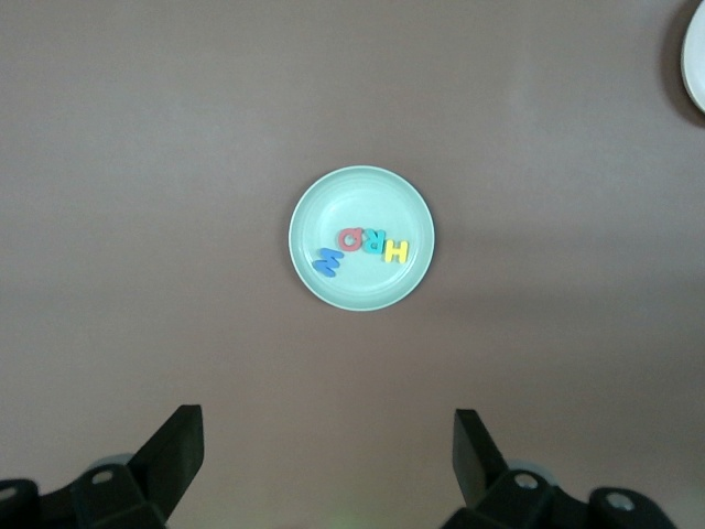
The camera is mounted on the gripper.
The green plate @ <356, 269> is approximately 7.8 inches in width.
The distance between the lens and the green plate @ <356, 269> is 24.3 inches.
